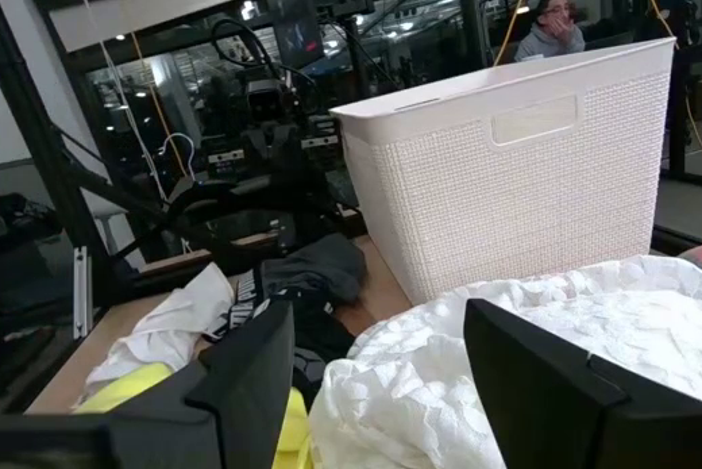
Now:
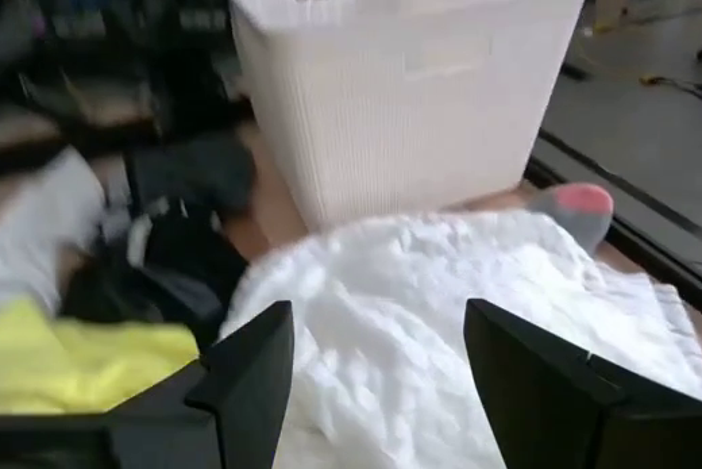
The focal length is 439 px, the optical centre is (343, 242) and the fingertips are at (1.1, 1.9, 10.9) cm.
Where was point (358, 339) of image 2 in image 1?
[464, 368]
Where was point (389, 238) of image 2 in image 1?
[498, 295]
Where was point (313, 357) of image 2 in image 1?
[418, 386]
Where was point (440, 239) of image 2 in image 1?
[554, 290]
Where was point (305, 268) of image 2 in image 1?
[411, 328]
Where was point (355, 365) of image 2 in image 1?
[462, 388]
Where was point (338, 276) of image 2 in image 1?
[445, 334]
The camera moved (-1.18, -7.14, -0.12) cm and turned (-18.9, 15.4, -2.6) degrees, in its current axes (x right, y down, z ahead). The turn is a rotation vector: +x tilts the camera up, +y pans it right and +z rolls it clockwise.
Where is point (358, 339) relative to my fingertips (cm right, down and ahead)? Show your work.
Same point in image 1: (464, 368)
Lens distortion: small
Without the rotation = (464, 368) rotated by (18.9, -15.4, 2.6) degrees = (338, 220)
Disparity in y = 220 - 339 = -119 px
Pixels from centre = 220 - 242 = -22 px
Depth = (focal length · move down - pixels from centre · move ahead) / disparity = (439 · (-7.14) - (-22) · (-0.12)) / (-119) = (-3134.46 - 2.64) / (-119) = -3137.1 / (-119) = 26.4 cm
Right of the camera = (x - centre x) · depth / focal length = (358 - 343) · 26.4 / 439 = 0.9 cm
Down from the camera = (y - centre y) · depth / focal length = (339 - 242) · 26.4 / 439 = 5.8 cm
From the fingertips = (right, down, depth) - fingertips = (0.9, 5.8, 26.4) - (1.1, 1.9, 10.9) = (-0.2, 3.9, 15.5) cm
Is that point where the fingertips would close? no
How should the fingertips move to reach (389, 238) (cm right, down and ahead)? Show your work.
Same point in image 1: (498, 295)
Lens distortion: small
Without the rotation = (498, 295) rotated by (18.9, -15.4, 2.6) degrees = (375, 153)
Disparity in y = 153 - 238 = -85 px
Pixels from centre = 153 - 242 = -89 px
Depth = (focal length · move down - pixels from centre · move ahead) / disparity = (439 · (-7.14) - (-89) · (-0.12)) / (-85) = (-3134.46 - 10.68) / (-85) = -3145.14 / (-85) = 37.0 cm
Right of the camera = (x - centre x) · depth / focal length = (389 - 343) · 37.0 / 439 = 3.9 cm
Down from the camera = (y - centre y) · depth / focal length = (238 - 242) · 37.0 / 439 = -0.3 cm
From the fingertips = (right, down, depth) - fingertips = (3.9, -0.3, 37.0) - (1.1, 1.9, 10.9) = (2.8, -2.2, 26.1) cm
Is that point where the fingertips would close? no
